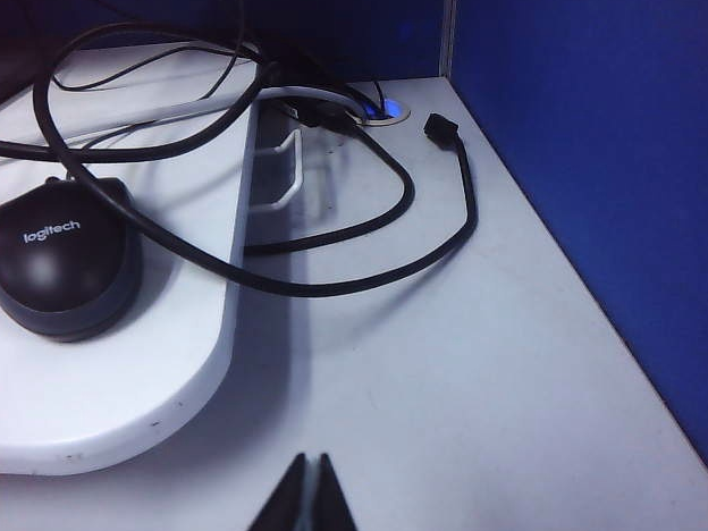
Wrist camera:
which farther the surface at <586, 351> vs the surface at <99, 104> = the surface at <99, 104>
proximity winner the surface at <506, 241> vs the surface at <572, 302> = the surface at <572, 302>
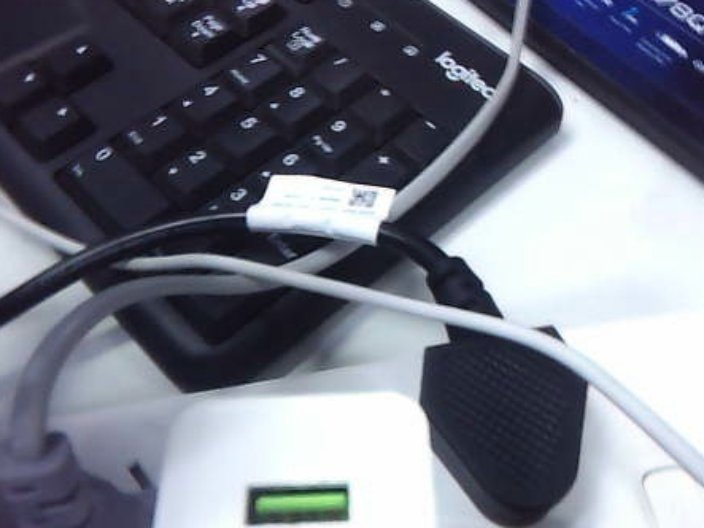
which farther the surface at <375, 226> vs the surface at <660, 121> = the surface at <660, 121>
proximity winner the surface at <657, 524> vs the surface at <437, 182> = the surface at <657, 524>
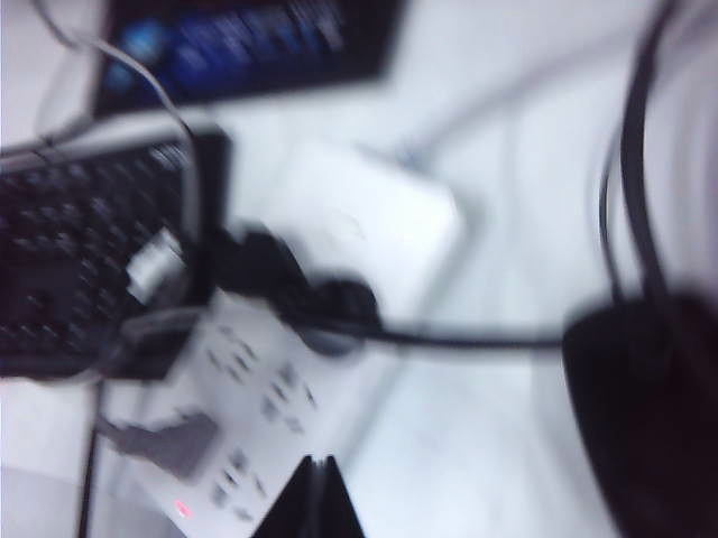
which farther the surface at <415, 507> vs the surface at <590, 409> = the surface at <415, 507>
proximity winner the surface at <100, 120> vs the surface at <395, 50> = the surface at <395, 50>
